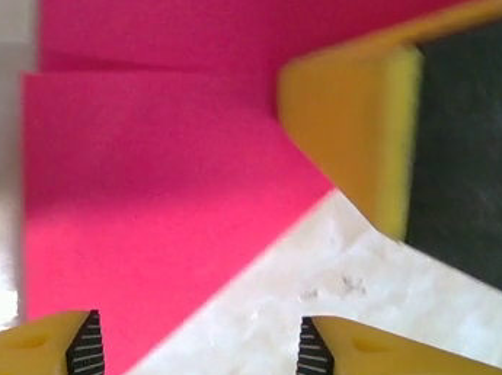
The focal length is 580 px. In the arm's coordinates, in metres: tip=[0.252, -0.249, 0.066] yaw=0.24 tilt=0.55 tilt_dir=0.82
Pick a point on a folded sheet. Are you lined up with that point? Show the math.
Folded sheet: at (178, 157)
Where the gripper would land: (104, 243)
Offset right in the image ≈ 0.018 m
Offset up in the image ≈ 0.019 m
Image right, in the arm's axes = (cos(yaw), sin(yaw)) = (cos(0.24), sin(0.24)) = (0.971, 0.238)
Image up, in the arm's axes = (-sin(yaw), cos(yaw)) = (-0.238, 0.971)
Move = offset right × image right + offset up × image up = 0.018 × (0.971, 0.238) + 0.019 × (-0.238, 0.971) = (0.013, 0.023) m
Goal = tip + move = (0.252, -0.249) + (0.013, 0.023) = (0.265, -0.226) m
Distance to move = √(0.013² + 0.023²) = 0.026 m
Lined up (within 0.02 m)? 0.026 ≥ 0.02, so no
